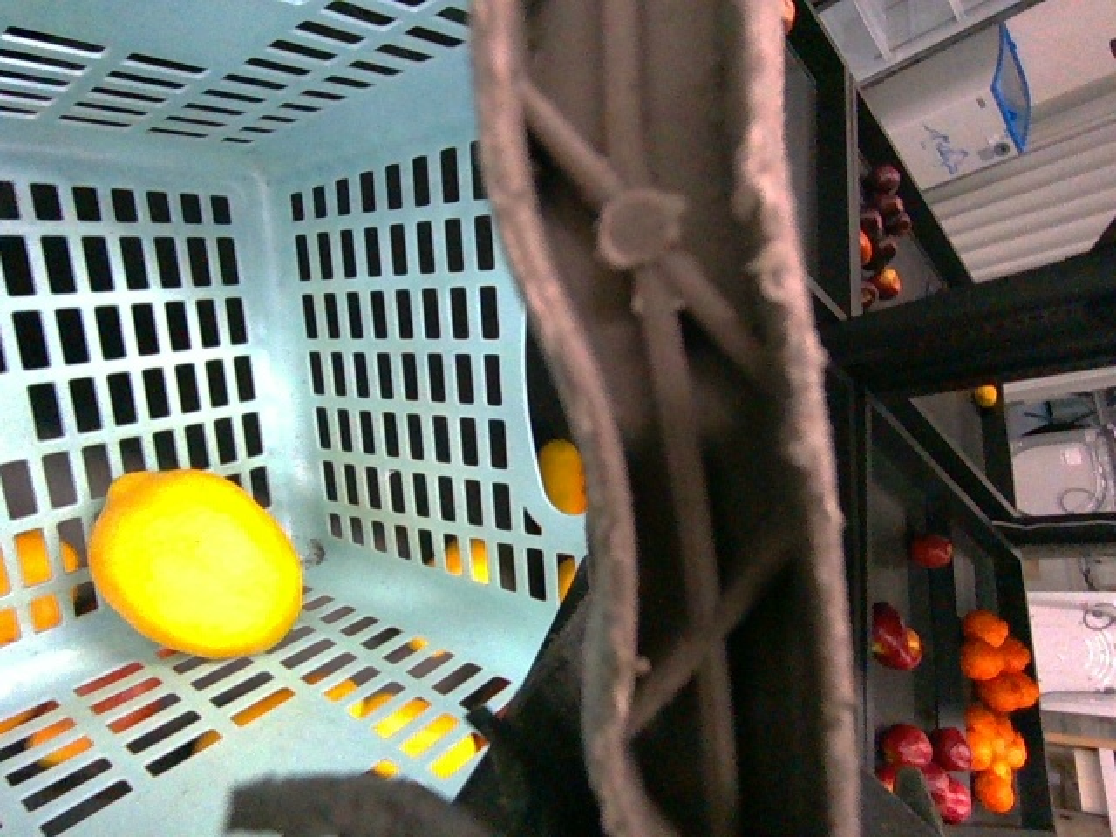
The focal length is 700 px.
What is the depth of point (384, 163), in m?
0.287
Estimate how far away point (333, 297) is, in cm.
32.1
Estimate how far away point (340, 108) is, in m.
0.269
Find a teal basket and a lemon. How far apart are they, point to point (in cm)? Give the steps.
Teal basket: at (257, 292), depth ≈ 32.8 cm
Lemon: at (192, 562), depth ≈ 26.8 cm
Gap across the image ≈ 11.6 cm
Depth gap = 32.8 - 26.8 = 6.0 cm
Distance = √(gap across the image² + depth gap²) = √(11.6² + 6.0²) = 13.1 cm
